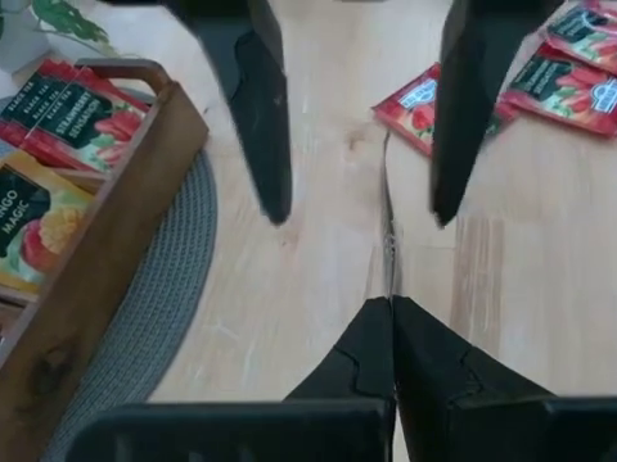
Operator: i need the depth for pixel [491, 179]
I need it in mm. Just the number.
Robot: 245
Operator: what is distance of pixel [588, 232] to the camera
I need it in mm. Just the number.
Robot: 212
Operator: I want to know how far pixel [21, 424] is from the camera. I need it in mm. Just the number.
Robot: 222
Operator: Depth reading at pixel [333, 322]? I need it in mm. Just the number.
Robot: 227
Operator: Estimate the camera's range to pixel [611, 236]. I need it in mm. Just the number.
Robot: 208
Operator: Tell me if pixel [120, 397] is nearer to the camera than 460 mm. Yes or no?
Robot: Yes
